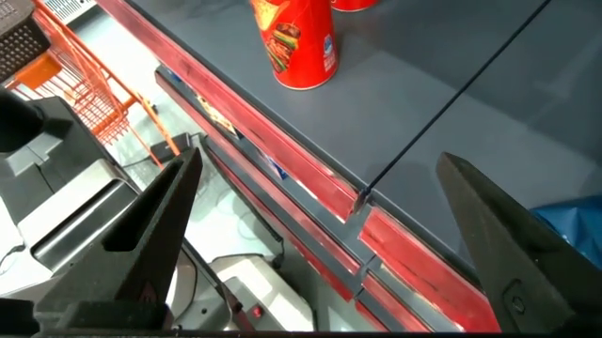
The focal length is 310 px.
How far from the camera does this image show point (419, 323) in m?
0.549

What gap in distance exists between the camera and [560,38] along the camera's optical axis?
280mm

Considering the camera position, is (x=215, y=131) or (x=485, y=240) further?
(x=215, y=131)

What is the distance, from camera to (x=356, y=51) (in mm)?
314

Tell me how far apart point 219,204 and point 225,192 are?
2.35 inches

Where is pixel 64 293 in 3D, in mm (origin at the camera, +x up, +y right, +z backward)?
(-26, -50, -64)

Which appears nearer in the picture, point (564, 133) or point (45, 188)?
point (564, 133)

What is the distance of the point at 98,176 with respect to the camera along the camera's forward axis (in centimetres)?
43.0

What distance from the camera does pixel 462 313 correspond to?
0.212m

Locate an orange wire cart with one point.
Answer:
(85,84)

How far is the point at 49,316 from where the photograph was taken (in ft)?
0.198

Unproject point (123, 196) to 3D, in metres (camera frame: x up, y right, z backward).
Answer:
(-0.040, -0.249, -0.431)

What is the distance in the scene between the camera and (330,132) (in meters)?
0.275

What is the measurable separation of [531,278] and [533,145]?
0.216 m

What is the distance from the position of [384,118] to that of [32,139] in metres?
0.524

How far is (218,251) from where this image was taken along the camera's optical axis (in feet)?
4.252

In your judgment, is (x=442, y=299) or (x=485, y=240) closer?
(x=485, y=240)

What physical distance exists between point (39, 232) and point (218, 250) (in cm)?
93.0
